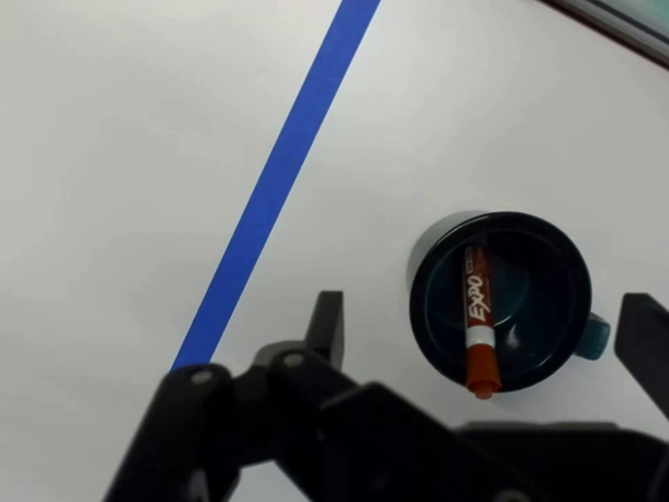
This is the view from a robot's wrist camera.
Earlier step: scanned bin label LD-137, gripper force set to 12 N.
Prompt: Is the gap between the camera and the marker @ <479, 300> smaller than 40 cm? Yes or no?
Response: Yes

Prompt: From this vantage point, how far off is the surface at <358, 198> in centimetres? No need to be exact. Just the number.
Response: 37

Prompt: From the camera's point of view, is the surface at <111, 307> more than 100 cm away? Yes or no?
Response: No

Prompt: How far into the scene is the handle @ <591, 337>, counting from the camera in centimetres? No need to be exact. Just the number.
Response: 30

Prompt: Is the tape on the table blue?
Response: Yes, the strip of tape is blue.

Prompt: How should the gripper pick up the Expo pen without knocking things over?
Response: Come straight down, pinch it gently by its body, and lift it vertically so it clears the rim.

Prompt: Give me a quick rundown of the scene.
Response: A dark mug with an orange-capped Expo marker in it sits on a white surface, between the black gripper fingers. A strip of blue tape runs diagonally across the surface on the left. Part of another object with a dark edge shows in the top right corner.

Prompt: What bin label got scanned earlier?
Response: The scanned bin label was LD-137.

